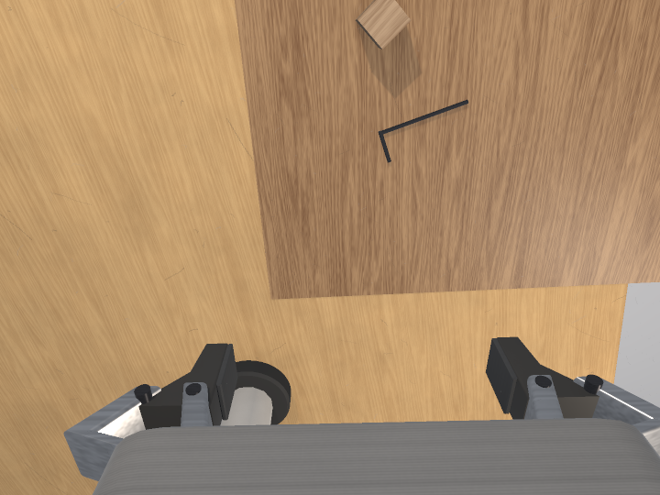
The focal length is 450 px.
The hex key at <412, 122> vs the cube at <383, 21>: is the first one nearer the camera? Answer: no
Between the surface at <339, 39> and the surface at <360, 188>, which is further from where the shot was taken? Use a full sentence. Answer: In terms of distance to the camera, between the surface at <360, 188> and the surface at <339, 39> the larger belongs to the surface at <360, 188>.
How much distance separates the camera from the surface at <76, 488>? Use a full sentence. Answer: In this image, the depth of the surface at <76, 488> is roughly 58.3 cm.
Report the depth value at the surface at <217, 79>. Use a full sentence. Answer: The camera is separated from the surface at <217, 79> by 36.4 cm.
